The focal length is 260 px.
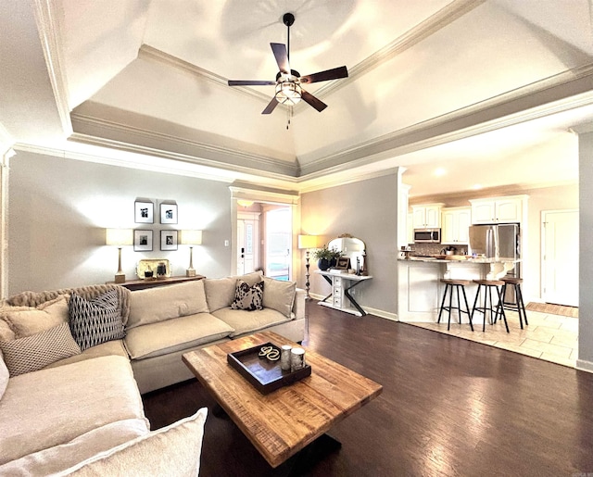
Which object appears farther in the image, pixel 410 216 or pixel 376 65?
pixel 410 216

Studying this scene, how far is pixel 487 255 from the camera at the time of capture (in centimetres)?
583

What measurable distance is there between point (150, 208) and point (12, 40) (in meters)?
3.05

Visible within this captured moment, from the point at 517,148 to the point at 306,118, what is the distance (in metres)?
3.20

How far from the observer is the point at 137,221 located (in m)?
4.29

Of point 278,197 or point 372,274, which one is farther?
point 278,197

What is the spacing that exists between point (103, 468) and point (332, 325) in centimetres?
380

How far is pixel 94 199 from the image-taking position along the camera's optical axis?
397 cm

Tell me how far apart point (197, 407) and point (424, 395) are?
6.30ft

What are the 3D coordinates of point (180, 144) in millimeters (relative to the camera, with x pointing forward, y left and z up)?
(4148, 1845, 1485)

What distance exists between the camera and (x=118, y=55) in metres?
2.68

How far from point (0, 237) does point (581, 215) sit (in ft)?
22.0

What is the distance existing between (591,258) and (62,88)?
5.30 metres

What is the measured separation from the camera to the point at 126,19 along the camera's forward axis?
228 cm

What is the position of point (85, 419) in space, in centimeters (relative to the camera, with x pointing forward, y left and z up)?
(126, 102, -87)

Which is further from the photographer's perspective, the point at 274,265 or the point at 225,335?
the point at 274,265

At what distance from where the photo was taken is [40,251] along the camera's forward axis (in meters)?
3.60

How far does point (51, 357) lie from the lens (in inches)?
72.7

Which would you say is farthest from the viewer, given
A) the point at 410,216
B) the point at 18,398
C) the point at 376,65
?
the point at 410,216

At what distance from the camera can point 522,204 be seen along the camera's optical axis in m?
5.60

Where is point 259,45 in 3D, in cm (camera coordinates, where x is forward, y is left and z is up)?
(306, 43, 225)

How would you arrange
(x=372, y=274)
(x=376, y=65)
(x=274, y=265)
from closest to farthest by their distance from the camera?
1. (x=376, y=65)
2. (x=372, y=274)
3. (x=274, y=265)

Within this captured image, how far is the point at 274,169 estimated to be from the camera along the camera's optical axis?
17.4ft
